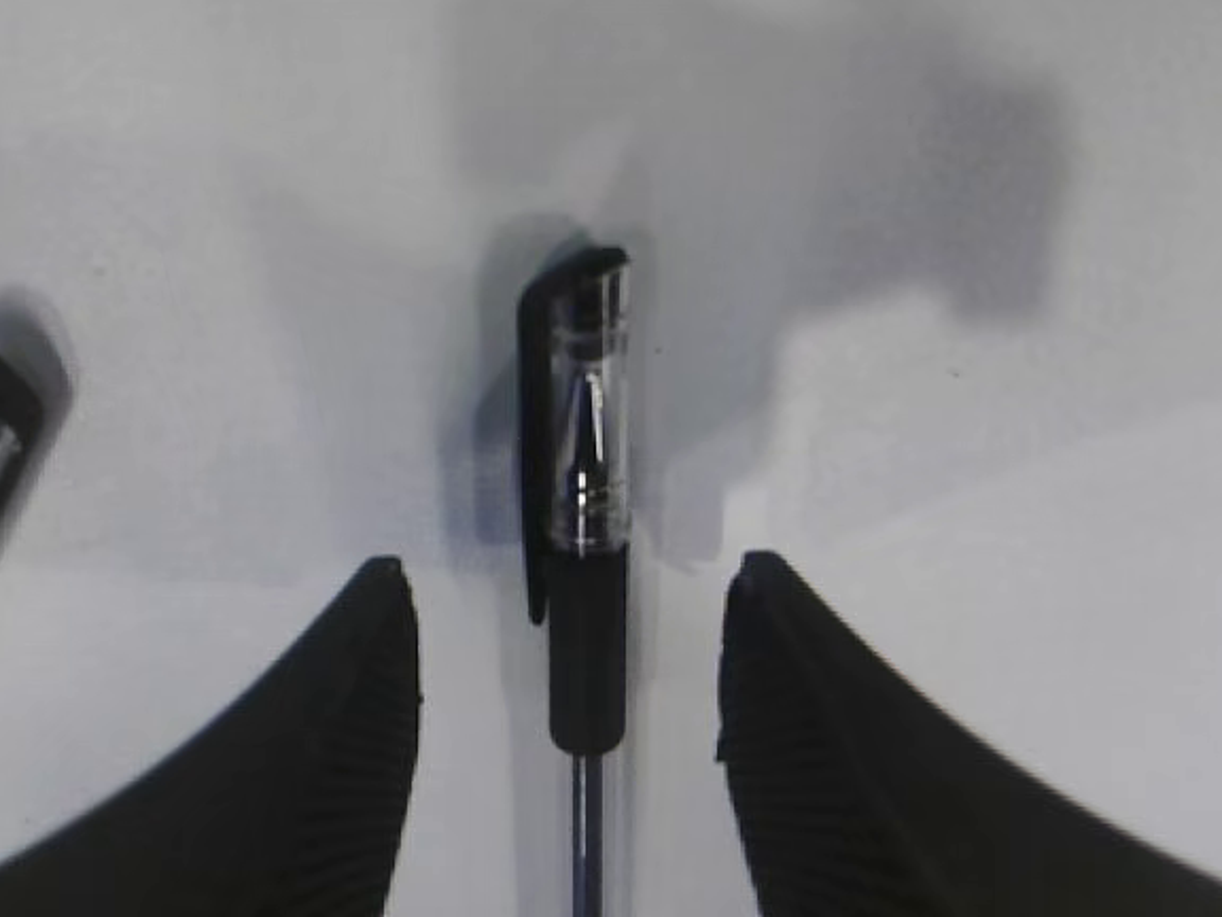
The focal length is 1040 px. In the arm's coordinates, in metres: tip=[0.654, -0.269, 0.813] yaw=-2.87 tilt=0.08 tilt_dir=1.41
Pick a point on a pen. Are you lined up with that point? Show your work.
Pen: at (584, 514)
Spot straight below the gripper: (563, 540)
Offset right in the picture ~ 0.003 m
Offset up in the picture ~ 0.003 m
Picture right, in the arm's axes = (cos(yaw), sin(yaw)) = (cos(-2.87), sin(-2.87)) = (-0.963, -0.268)
Picture up, in the arm's axes = (-sin(yaw), cos(yaw)) = (0.268, -0.963)
Move = offset right * picture right + offset up * picture up = 0.003 * (-0.963, -0.268) + 0.003 * (0.268, -0.963) = (-0.002, -0.004) m
New position = tip + move = (0.654, -0.269) + (-0.002, -0.004) = (0.652, -0.273) m
Distance to move = sqrt((-0.002)**2 + (-0.004)**2) = 0.004 m
Lined up (within 0.02 m)? 0.004 < 0.02, so yes
